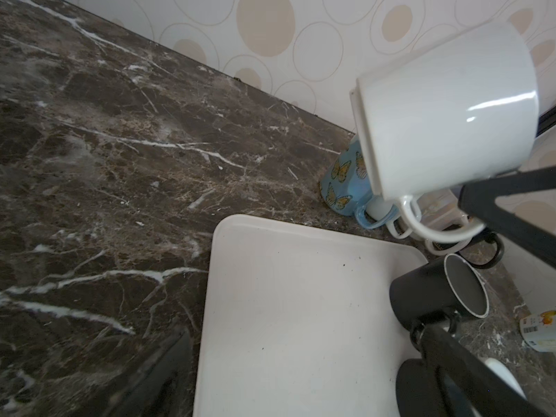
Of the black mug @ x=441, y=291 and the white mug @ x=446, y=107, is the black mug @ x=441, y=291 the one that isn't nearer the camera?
Yes.
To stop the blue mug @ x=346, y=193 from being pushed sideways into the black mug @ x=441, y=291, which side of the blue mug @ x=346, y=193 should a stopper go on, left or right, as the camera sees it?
Right.
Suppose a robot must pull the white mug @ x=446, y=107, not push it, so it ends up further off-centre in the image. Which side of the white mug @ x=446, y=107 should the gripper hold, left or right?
Right.
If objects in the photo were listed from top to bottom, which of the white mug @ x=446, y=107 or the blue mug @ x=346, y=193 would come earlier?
The white mug.
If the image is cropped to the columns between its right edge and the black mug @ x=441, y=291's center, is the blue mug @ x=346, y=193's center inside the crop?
No.
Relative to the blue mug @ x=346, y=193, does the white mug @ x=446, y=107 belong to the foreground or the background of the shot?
The foreground.
